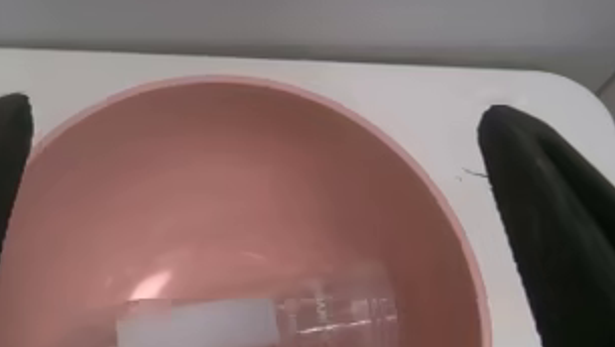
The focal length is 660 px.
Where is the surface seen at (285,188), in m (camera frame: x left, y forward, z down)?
(0.009, 0.241, 0.005)

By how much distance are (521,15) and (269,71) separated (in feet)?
0.360

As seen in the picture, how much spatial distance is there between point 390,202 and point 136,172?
0.087 meters

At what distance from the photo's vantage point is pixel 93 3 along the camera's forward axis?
26.9cm

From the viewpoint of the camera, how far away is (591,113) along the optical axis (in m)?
0.319

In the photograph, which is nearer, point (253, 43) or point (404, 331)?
point (404, 331)

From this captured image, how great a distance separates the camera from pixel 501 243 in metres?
0.284

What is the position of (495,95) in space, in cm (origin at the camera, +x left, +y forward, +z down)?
(-8.4, 31.5, -3.6)

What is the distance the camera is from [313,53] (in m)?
0.309

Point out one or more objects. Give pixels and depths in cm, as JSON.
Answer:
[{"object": "pink bowl", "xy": [446, 237], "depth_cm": 20.2}, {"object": "empty tube", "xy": [226, 331], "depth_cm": 22.9}]

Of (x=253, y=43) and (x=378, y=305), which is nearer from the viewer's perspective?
(x=378, y=305)

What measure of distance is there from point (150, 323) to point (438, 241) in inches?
3.90

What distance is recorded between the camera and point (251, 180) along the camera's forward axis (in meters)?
0.241

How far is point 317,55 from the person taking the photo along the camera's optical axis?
311 millimetres

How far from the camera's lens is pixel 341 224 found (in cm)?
23.7

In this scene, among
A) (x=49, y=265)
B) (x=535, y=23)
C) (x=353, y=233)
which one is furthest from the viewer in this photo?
(x=535, y=23)

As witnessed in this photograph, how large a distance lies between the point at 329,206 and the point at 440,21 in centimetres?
10.7

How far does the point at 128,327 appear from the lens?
0.721 ft
